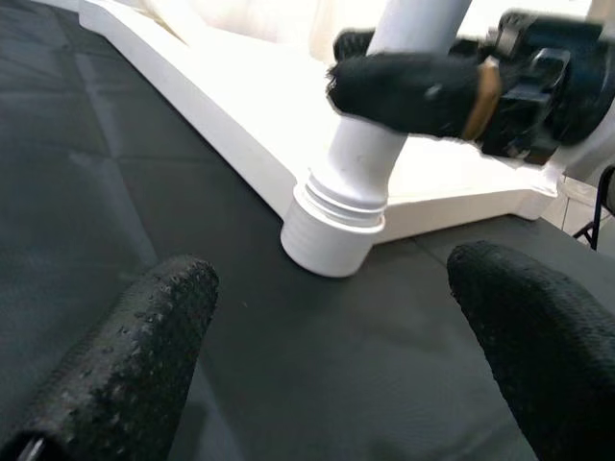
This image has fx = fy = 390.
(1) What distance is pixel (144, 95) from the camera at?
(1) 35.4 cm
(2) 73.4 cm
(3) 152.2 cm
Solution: (1) 35.4 cm
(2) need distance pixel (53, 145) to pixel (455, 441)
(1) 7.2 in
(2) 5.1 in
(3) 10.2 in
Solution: (3) 10.2 in
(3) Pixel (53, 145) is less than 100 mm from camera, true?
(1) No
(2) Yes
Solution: (1) No
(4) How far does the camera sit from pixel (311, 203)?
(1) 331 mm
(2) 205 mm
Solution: (2) 205 mm
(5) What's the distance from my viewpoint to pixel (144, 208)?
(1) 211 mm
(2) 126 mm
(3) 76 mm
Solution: (1) 211 mm
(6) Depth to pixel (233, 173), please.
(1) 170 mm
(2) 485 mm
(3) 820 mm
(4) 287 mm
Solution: (4) 287 mm
